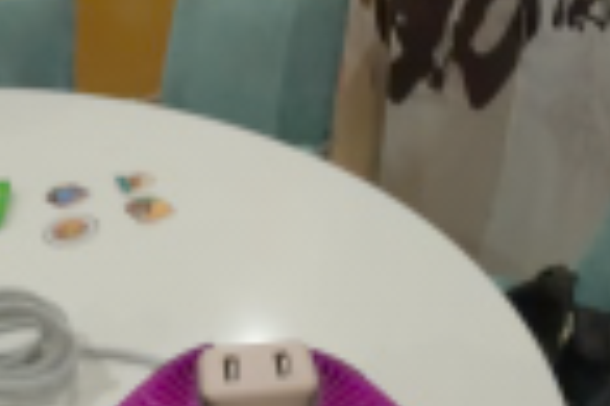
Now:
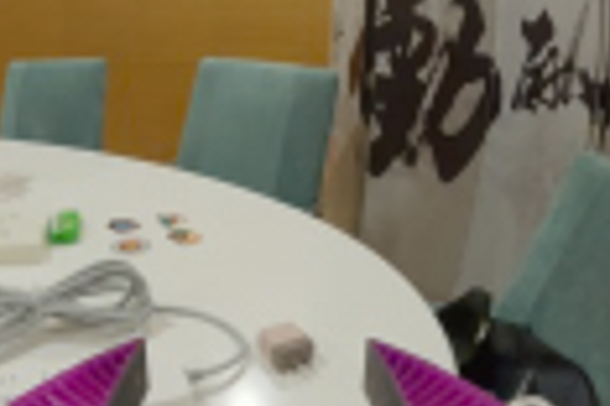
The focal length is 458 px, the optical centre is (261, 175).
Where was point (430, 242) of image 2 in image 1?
[459, 178]
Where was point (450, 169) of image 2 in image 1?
[482, 94]
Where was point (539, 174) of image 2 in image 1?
[588, 103]
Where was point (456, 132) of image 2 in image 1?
[488, 51]
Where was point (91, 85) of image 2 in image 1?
[57, 16]
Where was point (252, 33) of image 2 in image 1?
out of view
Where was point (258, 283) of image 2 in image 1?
[255, 291]
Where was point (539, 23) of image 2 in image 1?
out of view
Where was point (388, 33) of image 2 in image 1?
out of view
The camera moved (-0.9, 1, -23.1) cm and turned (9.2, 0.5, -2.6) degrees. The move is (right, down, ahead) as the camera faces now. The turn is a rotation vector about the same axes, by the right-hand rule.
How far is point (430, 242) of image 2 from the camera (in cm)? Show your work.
Match in image 1: (459, 178)
Lens distortion: too large to triangulate
Depth by eye: about 147.9 cm
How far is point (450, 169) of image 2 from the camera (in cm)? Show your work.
Match in image 1: (482, 94)
Lens distortion: too large to triangulate
Depth by eye: about 140.2 cm
